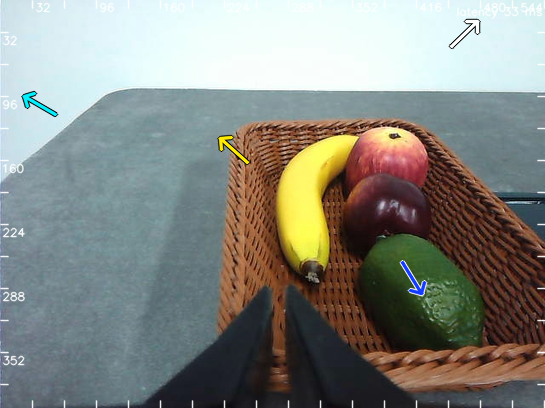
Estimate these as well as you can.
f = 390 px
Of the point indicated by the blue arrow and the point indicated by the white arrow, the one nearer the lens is the point indicated by the blue arrow.
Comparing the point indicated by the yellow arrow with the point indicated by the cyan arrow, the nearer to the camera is the point indicated by the yellow arrow.
